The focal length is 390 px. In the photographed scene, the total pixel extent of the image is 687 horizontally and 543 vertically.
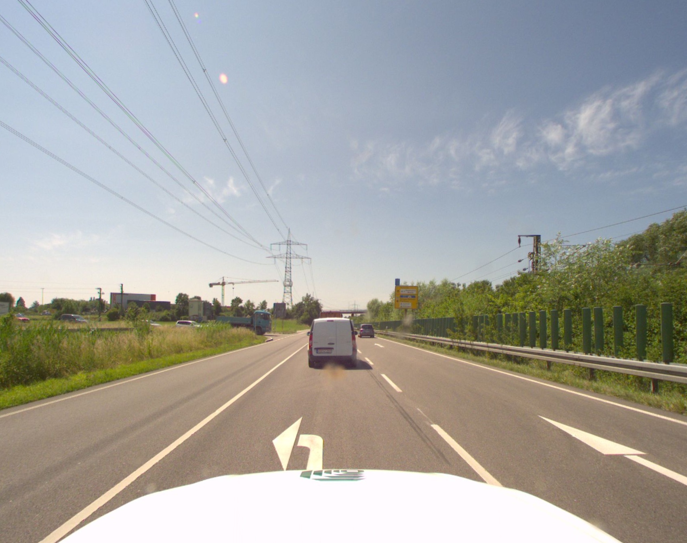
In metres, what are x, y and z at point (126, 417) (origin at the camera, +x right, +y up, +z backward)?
(-3.68, -2.43, -6.22)

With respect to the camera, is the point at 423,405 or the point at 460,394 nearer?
the point at 423,405

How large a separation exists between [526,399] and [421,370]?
5062 mm

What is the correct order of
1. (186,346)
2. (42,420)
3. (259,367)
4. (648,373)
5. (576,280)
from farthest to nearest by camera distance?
1. (186,346)
2. (576,280)
3. (259,367)
4. (648,373)
5. (42,420)

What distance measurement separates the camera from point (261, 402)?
24.6 feet

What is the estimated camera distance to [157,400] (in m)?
7.79

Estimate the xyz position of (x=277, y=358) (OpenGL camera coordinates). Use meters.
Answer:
(-3.04, -3.94, -17.32)

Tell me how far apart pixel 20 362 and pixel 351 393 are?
29.0 feet

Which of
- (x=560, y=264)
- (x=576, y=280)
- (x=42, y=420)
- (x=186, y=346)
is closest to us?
(x=42, y=420)

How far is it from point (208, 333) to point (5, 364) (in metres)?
20.2

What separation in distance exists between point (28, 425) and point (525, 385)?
10.2 meters

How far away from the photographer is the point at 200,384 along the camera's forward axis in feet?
32.5

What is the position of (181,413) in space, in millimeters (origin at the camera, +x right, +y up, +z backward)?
(-2882, -2487, -6592)

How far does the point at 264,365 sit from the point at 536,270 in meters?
13.0

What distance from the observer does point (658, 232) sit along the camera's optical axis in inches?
2446

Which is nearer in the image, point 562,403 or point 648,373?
point 562,403

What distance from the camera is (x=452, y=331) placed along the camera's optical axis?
21868 millimetres

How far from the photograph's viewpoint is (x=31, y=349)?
10.6 m

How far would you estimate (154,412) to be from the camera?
21.6 ft

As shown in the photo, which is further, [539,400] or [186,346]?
[186,346]

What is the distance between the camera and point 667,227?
57.6 metres

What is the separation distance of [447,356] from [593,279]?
6.49 m

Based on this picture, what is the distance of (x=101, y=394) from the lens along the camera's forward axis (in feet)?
28.2
